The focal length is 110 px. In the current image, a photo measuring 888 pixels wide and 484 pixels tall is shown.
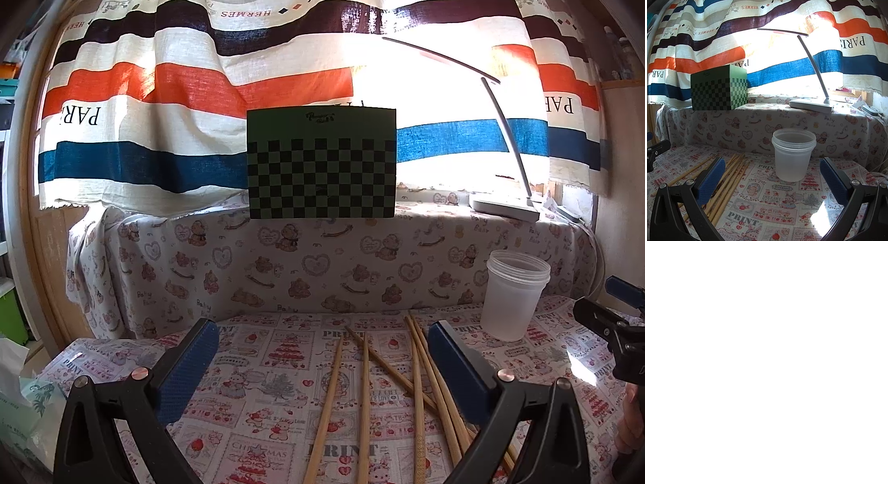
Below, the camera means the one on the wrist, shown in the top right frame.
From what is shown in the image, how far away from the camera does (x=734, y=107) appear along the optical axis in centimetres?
33.3

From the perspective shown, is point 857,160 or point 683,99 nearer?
point 857,160

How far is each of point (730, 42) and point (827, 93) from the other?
0.39m

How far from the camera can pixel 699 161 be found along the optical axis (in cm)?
29.2

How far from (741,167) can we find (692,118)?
0.28 meters

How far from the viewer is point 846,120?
269 mm

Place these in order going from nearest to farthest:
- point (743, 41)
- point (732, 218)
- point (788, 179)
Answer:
point (732, 218) → point (788, 179) → point (743, 41)

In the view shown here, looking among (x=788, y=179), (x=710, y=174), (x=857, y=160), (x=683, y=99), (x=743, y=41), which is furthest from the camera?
(x=683, y=99)

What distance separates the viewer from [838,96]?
0.39 metres

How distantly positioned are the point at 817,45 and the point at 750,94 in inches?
11.73

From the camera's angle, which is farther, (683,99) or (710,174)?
(683,99)

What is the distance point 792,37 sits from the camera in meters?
0.32

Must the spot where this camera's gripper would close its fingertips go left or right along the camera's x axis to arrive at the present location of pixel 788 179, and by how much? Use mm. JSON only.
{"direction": "right", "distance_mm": 39}

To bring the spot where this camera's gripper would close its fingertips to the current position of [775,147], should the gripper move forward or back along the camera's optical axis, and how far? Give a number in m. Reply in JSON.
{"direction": "forward", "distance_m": 0.096}

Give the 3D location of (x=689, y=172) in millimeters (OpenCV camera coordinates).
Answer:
(-215, 138, 229)

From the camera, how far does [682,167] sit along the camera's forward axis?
24.3 centimetres

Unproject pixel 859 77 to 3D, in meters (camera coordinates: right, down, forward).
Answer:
(0.289, -0.142, 0.255)

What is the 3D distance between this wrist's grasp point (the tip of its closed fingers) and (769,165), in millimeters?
188

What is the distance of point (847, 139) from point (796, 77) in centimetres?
27.4

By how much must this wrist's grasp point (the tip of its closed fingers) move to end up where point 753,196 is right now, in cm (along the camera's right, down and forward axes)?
(-3.6, 10.8, 6.1)

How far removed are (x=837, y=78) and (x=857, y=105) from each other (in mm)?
185

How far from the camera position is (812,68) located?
332 millimetres

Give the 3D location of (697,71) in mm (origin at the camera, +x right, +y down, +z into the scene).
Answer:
(-292, -208, 379)

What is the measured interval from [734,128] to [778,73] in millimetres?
249

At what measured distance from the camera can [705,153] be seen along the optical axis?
34.0 centimetres

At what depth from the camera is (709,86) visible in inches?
12.12

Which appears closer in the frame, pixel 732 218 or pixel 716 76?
pixel 732 218
